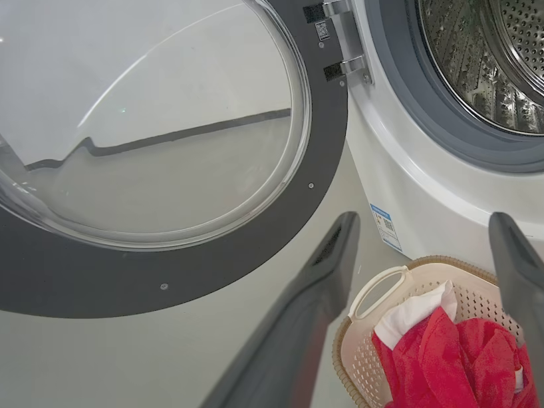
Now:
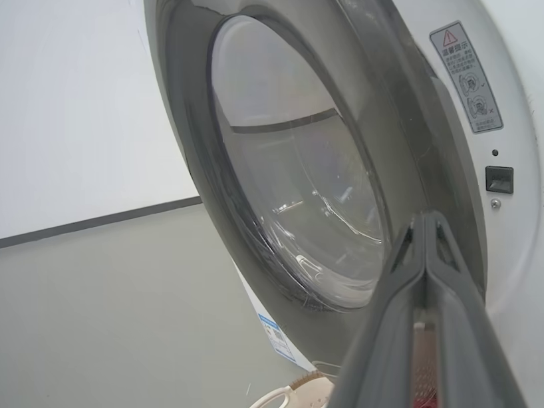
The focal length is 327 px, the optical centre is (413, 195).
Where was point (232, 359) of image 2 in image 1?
hidden
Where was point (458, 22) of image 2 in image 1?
out of view
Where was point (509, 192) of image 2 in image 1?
out of view
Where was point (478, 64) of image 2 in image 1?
out of view
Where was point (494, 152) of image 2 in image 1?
out of view
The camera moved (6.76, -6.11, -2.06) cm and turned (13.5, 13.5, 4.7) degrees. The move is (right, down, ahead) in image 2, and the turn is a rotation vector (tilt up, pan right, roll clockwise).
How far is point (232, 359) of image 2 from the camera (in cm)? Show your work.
Same point in image 1: hidden, so can't triangulate
Depth ≈ 76.7 cm
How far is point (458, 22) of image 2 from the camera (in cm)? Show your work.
Same point in image 1: out of view, so can't triangulate
Depth ≈ 24.0 cm
